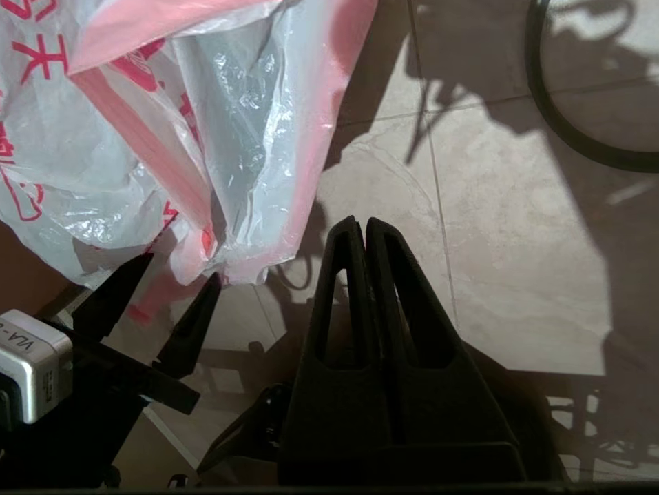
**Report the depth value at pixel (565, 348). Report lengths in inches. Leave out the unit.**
23.1

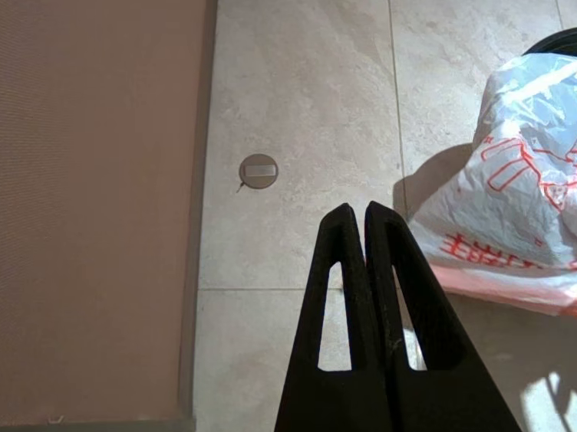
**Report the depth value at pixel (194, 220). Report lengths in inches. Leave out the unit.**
27.0

